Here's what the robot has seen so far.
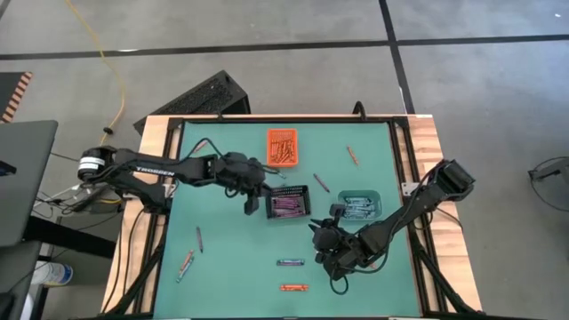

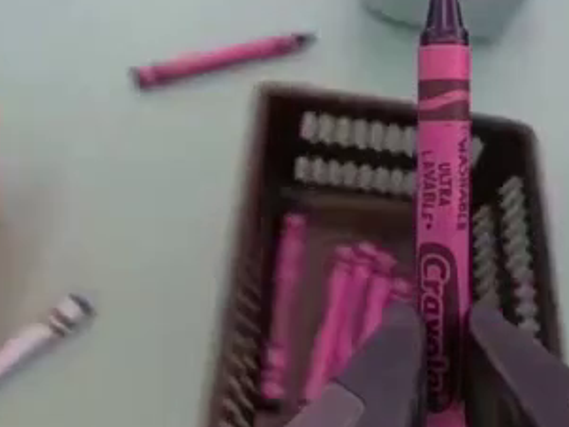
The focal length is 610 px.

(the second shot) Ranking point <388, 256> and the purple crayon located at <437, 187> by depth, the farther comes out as point <388, 256>.
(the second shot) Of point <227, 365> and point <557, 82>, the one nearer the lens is point <227, 365>.
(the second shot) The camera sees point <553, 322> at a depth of 209 millimetres.
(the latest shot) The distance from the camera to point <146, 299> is 257 millimetres.
